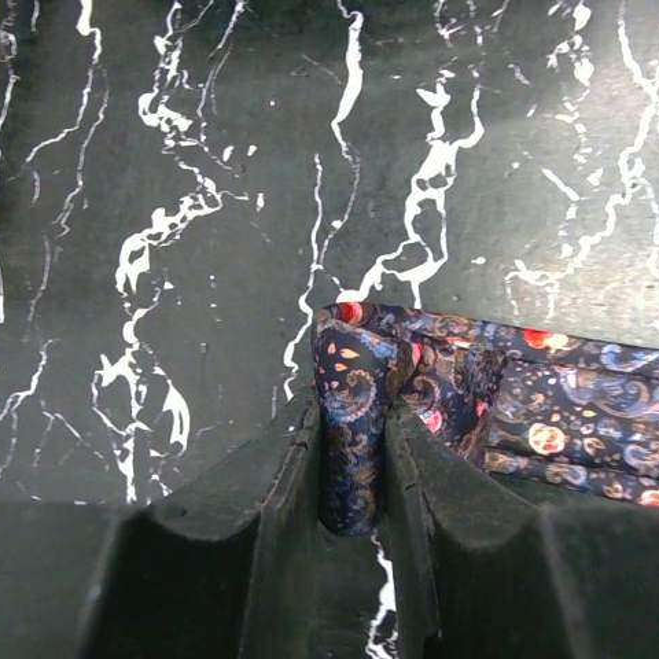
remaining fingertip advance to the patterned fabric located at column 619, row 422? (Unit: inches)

1.0in.

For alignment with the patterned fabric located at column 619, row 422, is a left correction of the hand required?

Nope

